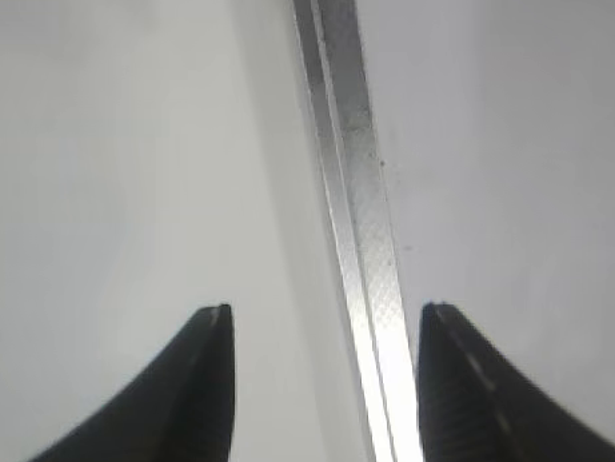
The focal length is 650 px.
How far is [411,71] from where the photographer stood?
0.597 feet

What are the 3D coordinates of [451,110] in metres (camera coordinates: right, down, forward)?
(0.042, -0.035, 0.187)

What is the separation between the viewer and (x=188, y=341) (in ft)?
0.335

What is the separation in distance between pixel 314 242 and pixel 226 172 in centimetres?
3.6

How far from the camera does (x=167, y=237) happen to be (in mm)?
210

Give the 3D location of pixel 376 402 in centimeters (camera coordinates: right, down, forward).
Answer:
(2.4, 6.0, 23.6)

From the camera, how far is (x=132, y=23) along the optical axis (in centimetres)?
18.3

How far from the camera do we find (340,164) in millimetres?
196

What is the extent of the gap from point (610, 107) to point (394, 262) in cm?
7.8

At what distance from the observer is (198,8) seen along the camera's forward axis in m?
0.181

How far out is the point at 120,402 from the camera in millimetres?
87

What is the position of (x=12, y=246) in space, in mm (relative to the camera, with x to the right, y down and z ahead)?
(-92, 5, 209)

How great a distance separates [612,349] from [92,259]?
173 mm

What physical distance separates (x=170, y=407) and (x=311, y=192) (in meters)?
0.127

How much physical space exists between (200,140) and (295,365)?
0.085 m

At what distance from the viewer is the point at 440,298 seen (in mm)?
215

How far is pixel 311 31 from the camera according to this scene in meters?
0.179

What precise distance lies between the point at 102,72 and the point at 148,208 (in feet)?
0.144
